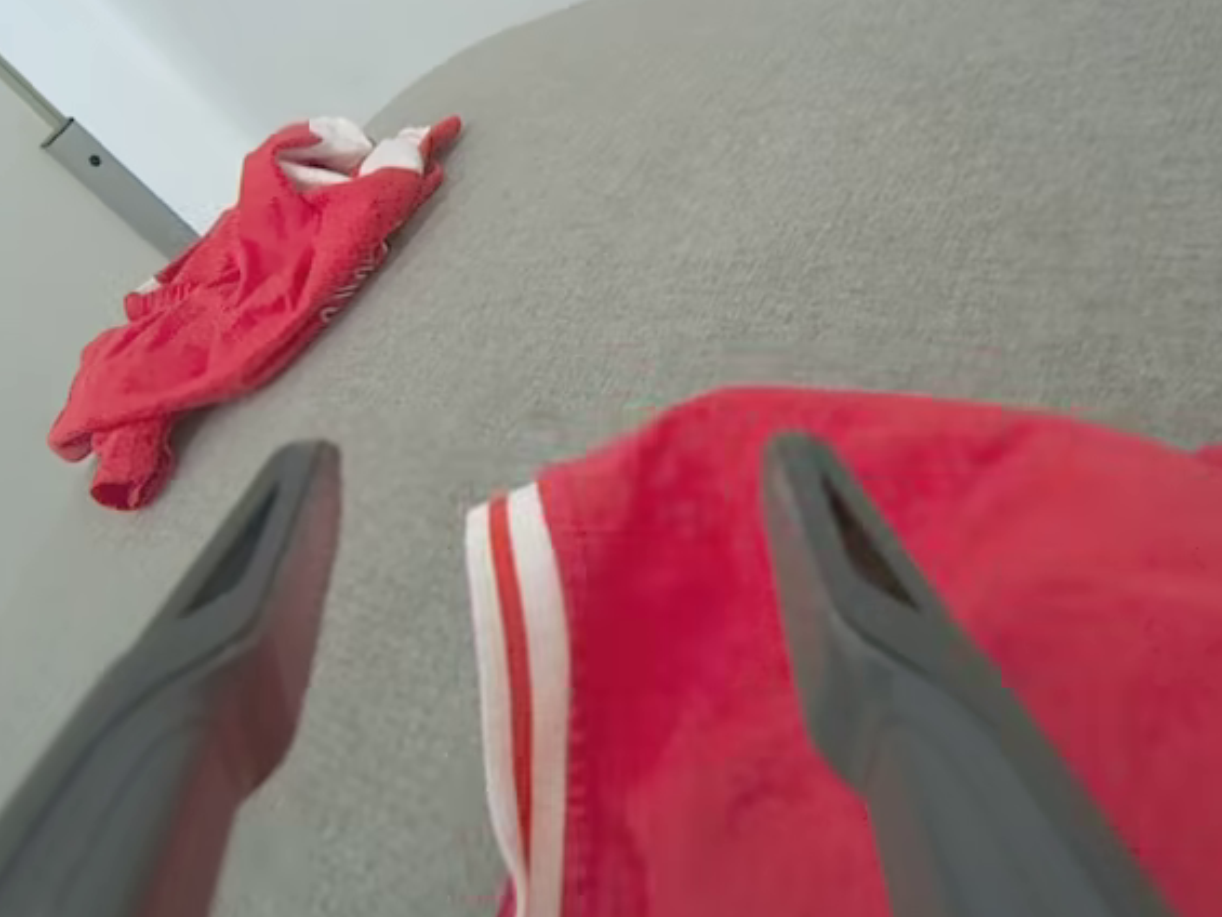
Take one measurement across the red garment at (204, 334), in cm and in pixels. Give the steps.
Physical size ≈ 17.1 cm
Edges: (98, 457), (372, 143)
Size in pixels = √((372 - 98)² + (457 - 143)²) = 417 px
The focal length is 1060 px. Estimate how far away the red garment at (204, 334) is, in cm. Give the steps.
Depth = focal length · physical size / size in pixels = 1060 · 17.1 / 417 = 43.5 cm
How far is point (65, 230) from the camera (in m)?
1.09
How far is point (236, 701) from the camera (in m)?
0.08
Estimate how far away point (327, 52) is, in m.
0.94
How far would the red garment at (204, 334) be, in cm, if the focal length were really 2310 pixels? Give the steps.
Depth = focal length · physical size / size in pixels = 2310 · 17.1 / 417 = 94.7 cm
